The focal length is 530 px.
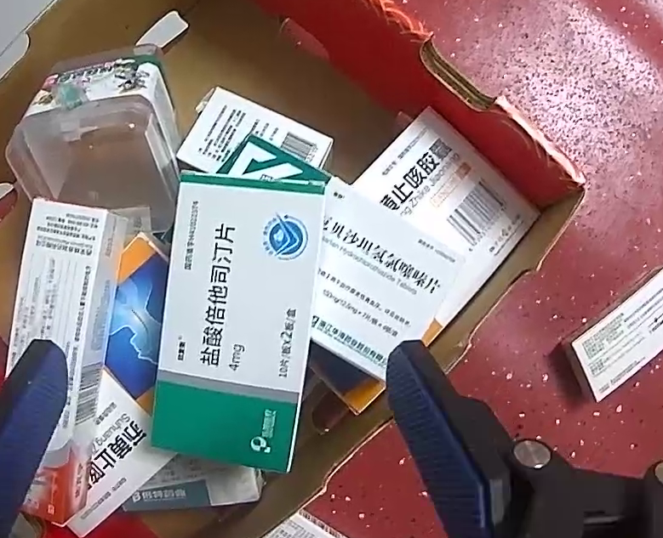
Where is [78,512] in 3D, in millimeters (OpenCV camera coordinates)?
(-109, 117, 204)

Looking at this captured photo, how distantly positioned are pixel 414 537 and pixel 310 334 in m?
0.164

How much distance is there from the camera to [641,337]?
0.269 meters

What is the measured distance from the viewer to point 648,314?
10.63 inches

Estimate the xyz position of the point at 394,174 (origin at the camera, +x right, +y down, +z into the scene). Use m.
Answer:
(0.030, -0.044, 0.244)

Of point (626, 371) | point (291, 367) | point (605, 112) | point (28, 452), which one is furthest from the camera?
point (605, 112)

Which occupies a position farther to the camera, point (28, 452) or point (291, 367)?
point (291, 367)

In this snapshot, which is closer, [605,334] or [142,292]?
[142,292]

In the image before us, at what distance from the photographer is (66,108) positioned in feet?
0.677

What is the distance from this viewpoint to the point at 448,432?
0.301ft

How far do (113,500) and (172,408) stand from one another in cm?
6.4

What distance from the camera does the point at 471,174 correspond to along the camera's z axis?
0.245 m

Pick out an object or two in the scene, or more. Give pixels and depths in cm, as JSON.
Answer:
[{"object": "cardboard tray", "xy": [494, 113], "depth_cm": 21.5}, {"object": "tabletop", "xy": [614, 45], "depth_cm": 30.7}]

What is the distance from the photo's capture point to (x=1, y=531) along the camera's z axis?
2.68 inches

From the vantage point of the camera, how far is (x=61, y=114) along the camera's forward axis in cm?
20.7

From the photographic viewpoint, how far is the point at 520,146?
8.61 inches

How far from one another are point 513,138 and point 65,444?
0.226 m

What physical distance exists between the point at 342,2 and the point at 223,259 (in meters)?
0.138
